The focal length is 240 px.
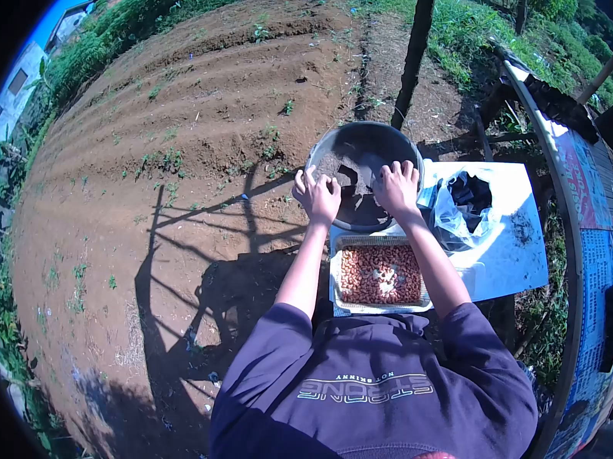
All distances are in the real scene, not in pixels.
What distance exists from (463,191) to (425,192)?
0.121 m

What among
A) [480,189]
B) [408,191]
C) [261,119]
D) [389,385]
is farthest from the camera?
[261,119]

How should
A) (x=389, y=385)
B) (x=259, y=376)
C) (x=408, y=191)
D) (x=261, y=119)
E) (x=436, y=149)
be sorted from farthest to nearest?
(x=261, y=119), (x=436, y=149), (x=408, y=191), (x=259, y=376), (x=389, y=385)

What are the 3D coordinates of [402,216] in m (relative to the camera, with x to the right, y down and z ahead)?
(0.184, -0.026, 0.428)

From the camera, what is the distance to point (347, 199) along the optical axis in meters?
0.614

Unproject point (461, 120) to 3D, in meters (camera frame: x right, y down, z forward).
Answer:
(1.104, -0.815, 1.316)

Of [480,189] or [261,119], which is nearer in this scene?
[480,189]

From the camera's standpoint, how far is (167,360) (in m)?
1.219

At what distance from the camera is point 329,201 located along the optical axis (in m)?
0.518

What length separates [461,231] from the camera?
19.84 inches

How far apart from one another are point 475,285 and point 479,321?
406 mm

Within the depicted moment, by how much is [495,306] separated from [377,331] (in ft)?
3.872

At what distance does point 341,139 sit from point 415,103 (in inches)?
50.96

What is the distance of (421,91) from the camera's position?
1474mm

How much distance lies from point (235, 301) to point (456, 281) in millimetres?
1165

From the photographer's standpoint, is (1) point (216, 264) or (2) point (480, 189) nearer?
(2) point (480, 189)

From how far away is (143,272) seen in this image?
1369mm

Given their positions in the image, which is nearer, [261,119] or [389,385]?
[389,385]

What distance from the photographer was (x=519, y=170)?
582 millimetres

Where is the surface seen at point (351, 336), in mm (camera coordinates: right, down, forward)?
(77, 193, 390)

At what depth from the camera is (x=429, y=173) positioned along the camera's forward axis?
0.667 meters

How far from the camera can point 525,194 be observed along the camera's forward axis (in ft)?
1.873

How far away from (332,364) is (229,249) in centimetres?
114.6
